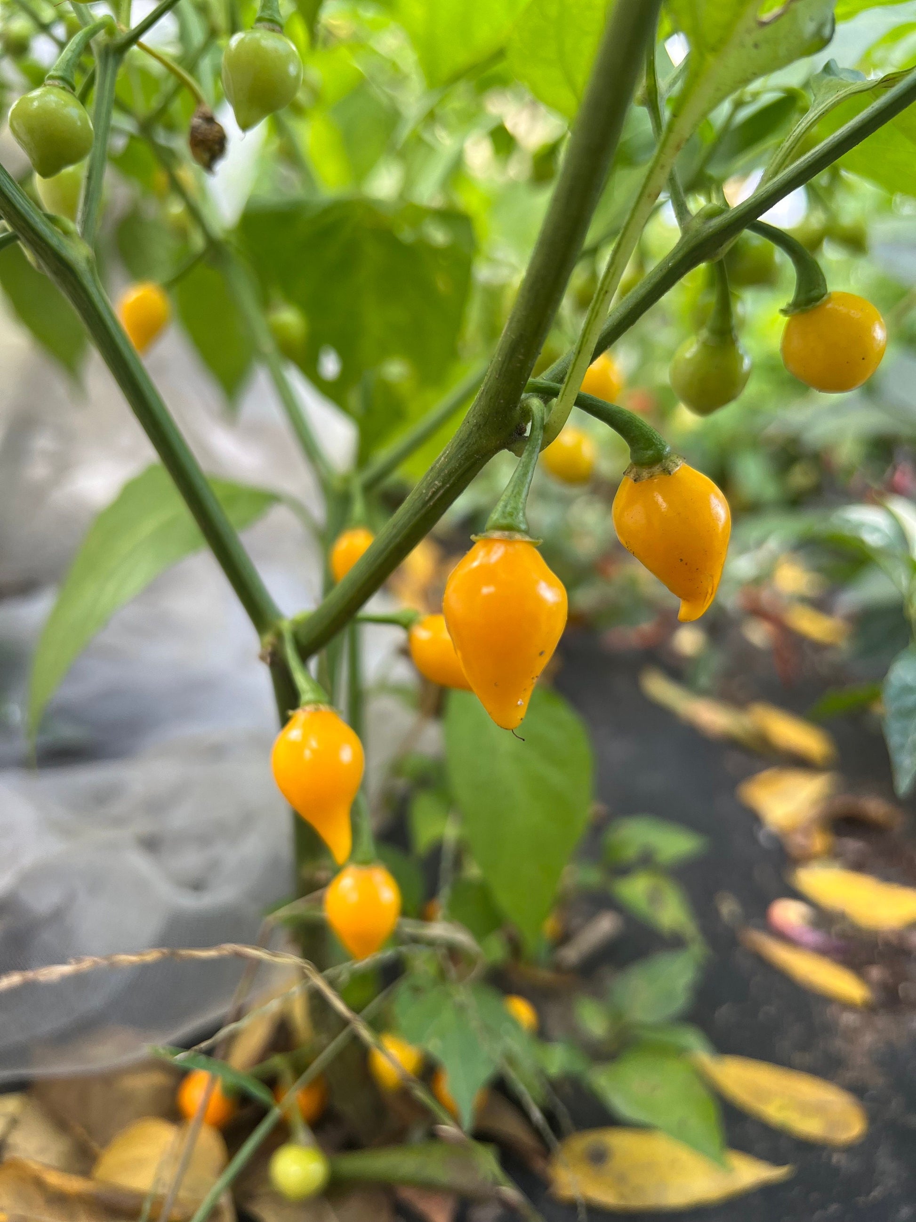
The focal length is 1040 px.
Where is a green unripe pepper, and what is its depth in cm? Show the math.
Position in the image: (260, 73)
Edge pixels: (245, 131), (269, 27)
Size in the image = √((269 - 245)² + (131 - 27)²) = 107 px
True size ≈ 1.7 cm
Distance = focal length × true size / size in the image = 1040 × 1.7 / 107 = 16.5 cm
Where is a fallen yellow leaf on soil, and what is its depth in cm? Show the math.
Position in the image: (650, 1172)
Edge pixels: (550, 1165), (787, 1177)
Size in the image = √((787 - 550)² + (1177 - 1165)²) = 237 px
True size ≈ 6.9 cm
Distance = focal length × true size / size in the image = 1040 × 6.9 / 237 = 30.3 cm
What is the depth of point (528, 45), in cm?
17.9
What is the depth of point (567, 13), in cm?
17.2
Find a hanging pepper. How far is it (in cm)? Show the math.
Position in the image: (506, 602)
Edge pixels: (498, 724), (530, 399)
Size in the image = √((530 - 498)² + (724 - 399)²) = 327 px
True size ≈ 4.4 cm
Distance = focal length × true size / size in the image = 1040 × 4.4 / 327 = 14.0 cm
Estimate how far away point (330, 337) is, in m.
0.29
